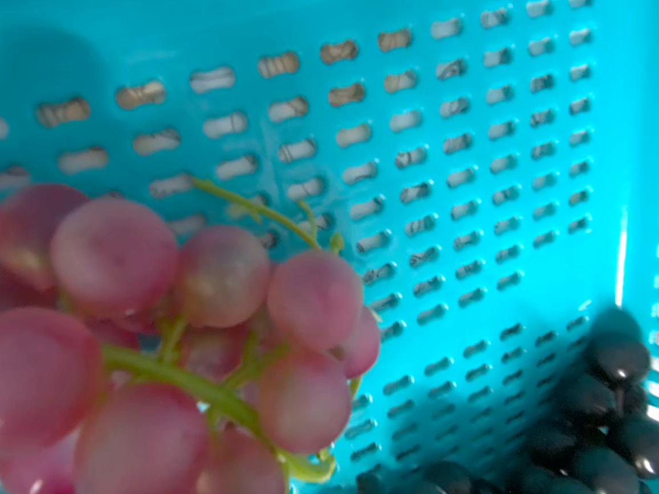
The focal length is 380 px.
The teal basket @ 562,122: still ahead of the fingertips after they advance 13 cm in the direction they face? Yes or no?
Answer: no
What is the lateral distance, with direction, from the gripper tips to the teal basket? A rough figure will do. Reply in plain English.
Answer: That's 8 cm to the right.
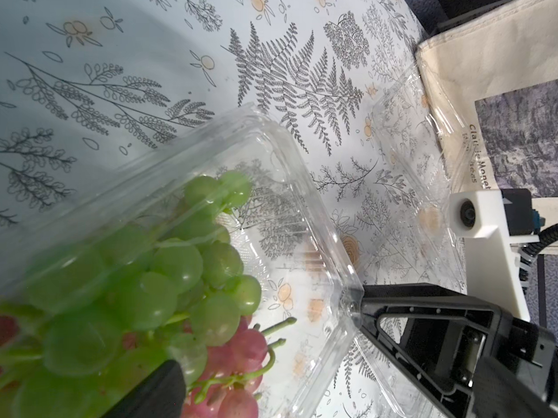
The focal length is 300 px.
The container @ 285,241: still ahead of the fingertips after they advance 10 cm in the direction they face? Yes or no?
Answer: yes
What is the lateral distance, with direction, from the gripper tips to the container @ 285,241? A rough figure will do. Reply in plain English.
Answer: That's 3 cm to the left.
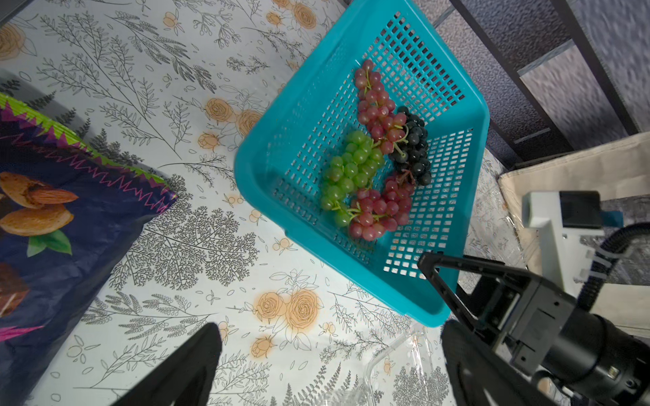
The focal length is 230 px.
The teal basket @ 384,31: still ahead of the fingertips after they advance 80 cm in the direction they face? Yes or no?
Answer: no
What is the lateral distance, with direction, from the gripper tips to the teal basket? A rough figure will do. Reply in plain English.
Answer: That's 8 cm to the right.
